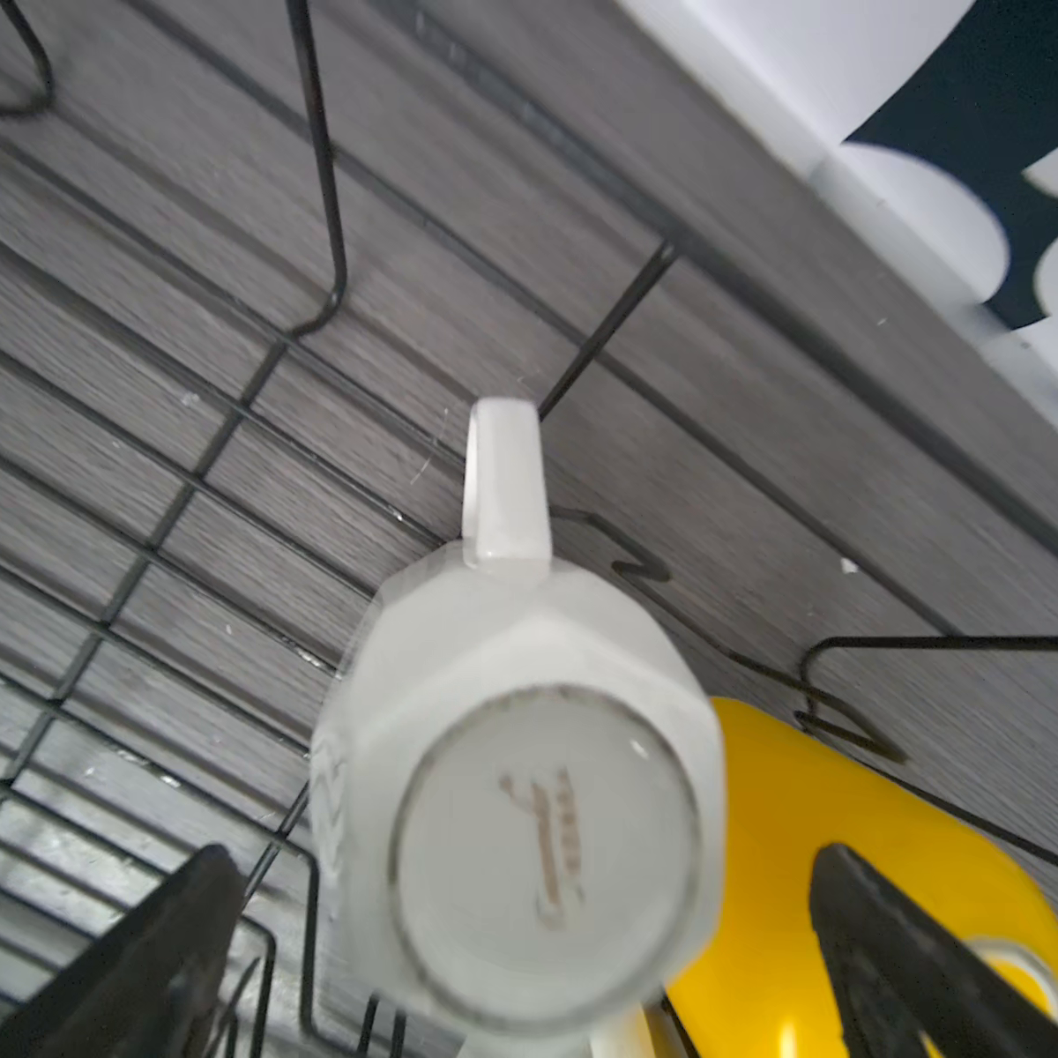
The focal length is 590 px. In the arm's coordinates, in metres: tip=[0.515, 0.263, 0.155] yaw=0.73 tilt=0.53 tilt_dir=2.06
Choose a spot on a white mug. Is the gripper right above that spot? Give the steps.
White mug: pixel (516, 802)
Spot straight below the gripper: (520, 871)
Offset right in the image ≈ -0.002 m
Offset up in the image ≈ 0.014 m
Image right, in the arm's axes = (cos(yaw), sin(yaw)) = (cos(0.73), sin(0.73)) = (0.745, 0.667)
Image up, in the arm's axes = (-sin(yaw), cos(yaw)) = (-0.667, 0.745)
Move = offset right × image right + offset up × image up = -0.002 × (0.745, 0.667) + 0.014 × (-0.667, 0.745) = (-0.011, 0.009) m
New position = tip + move = (0.515, 0.263) + (-0.011, 0.009) = (0.504, 0.272) m
Length of the move = √((-0.011)² + 0.009²) = 0.014 m
Lined up (within 0.02 m)? 0.014 < 0.02, so yes
